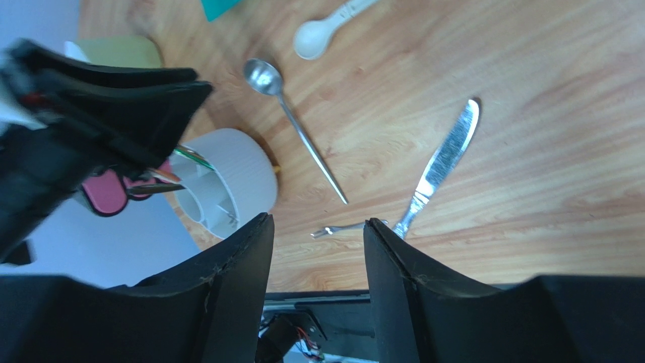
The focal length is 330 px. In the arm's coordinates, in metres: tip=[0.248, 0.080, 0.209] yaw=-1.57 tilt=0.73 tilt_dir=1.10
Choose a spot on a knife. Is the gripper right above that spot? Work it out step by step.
Knife: pixel (446, 157)
Where the gripper would land: (460, 102)
Gap right in the image ~ -0.001 m
Gap up in the image ~ -0.053 m
Image right, in the arm's axes = (cos(yaw), sin(yaw)) = (cos(-1.57), sin(-1.57)) = (0.001, -1.000)
Image up, in the arm's axes = (-sin(yaw), cos(yaw)) = (1.000, 0.001)
Move = gap right * image right + gap up * image up = -0.001 * (0.001, -1.000) + (-0.053) * (1.000, 0.001) = (-0.053, 0.001) m
New position = tip + move = (0.248, 0.080) + (-0.053, 0.001) = (0.195, 0.081) m
Length of the move = sqrt((-0.053)**2 + 0.001**2) = 0.053 m
Lined up (within 0.02 m)? 0.053 >= 0.02, so no
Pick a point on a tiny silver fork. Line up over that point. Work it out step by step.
Tiny silver fork: pixel (330, 230)
Where the gripper would land: (460, 102)
Gap right in the image ~ -0.138 m
Gap up in the image ~ -0.219 m
Image right, in the arm's axes = (cos(yaw), sin(yaw)) = (cos(-1.57), sin(-1.57)) = (0.001, -1.000)
Image up, in the arm's axes = (-sin(yaw), cos(yaw)) = (1.000, 0.001)
Move = gap right * image right + gap up * image up = -0.138 * (0.001, -1.000) + (-0.219) * (1.000, 0.001) = (-0.219, 0.138) m
New position = tip + move = (0.248, 0.080) + (-0.219, 0.138) = (0.029, 0.218) m
Length of the move = sqrt((-0.219)**2 + 0.138**2) = 0.259 m
Lined up to begin with (within 0.02 m)? 0.259 >= 0.02, so no
